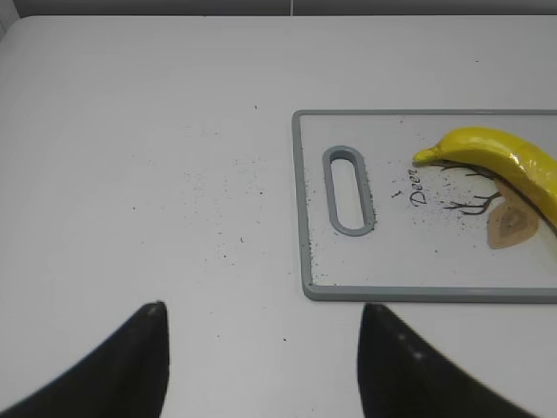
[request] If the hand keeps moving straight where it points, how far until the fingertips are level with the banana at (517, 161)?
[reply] about 310 millimeters
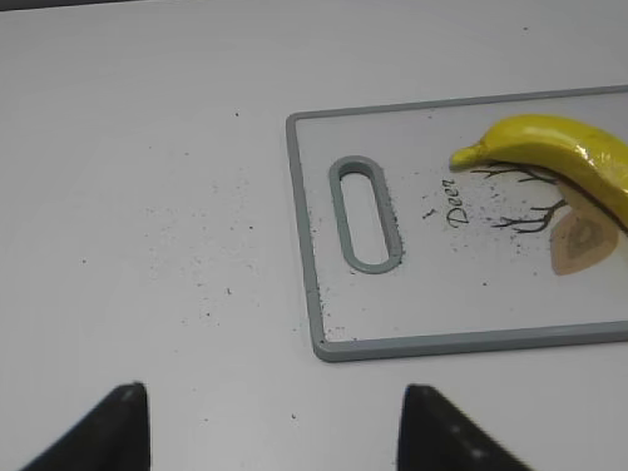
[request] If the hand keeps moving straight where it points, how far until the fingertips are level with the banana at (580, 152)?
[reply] about 319 millimeters
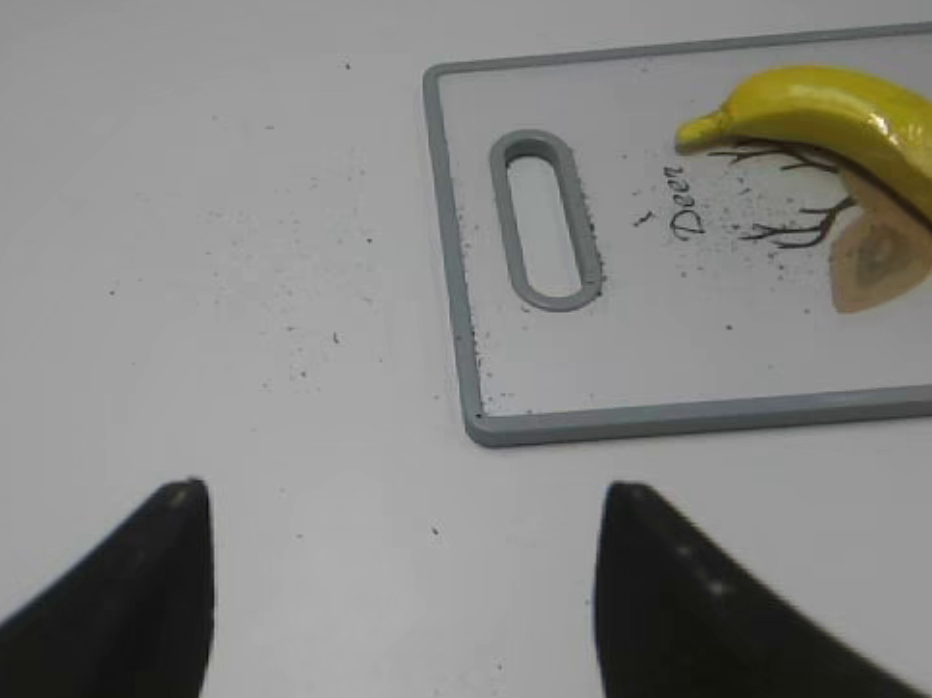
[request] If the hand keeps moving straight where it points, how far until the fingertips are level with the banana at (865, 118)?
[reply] about 323 millimeters
